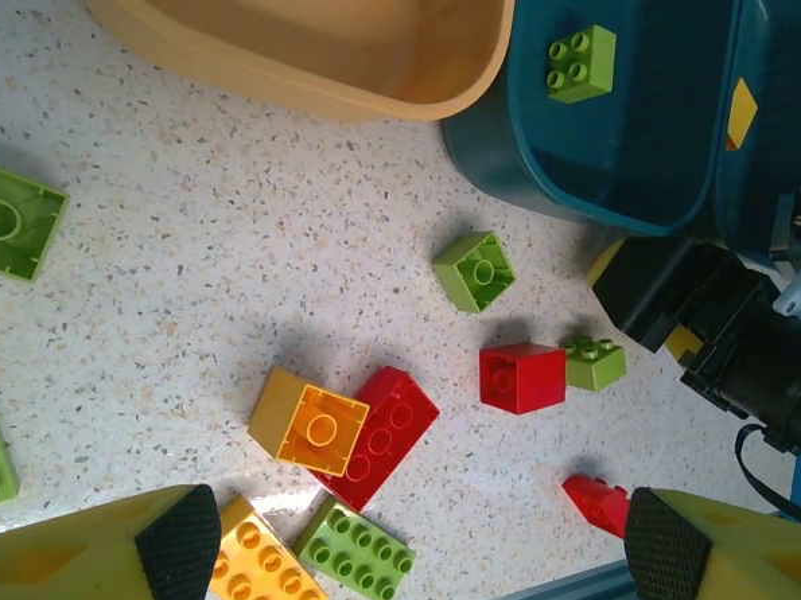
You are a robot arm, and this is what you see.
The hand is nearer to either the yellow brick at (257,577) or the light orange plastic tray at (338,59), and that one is the yellow brick.
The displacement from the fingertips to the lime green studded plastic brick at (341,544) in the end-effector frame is 1.6 inches to the left, 5.6 inches down and 4.4 inches forward.
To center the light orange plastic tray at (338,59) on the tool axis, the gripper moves 1.6 inches to the left and 2.8 inches up.
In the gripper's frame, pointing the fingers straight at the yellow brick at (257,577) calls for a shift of 2.8 inches to the left and 5.0 inches down.
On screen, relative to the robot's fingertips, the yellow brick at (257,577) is lower.
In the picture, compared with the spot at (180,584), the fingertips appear higher.
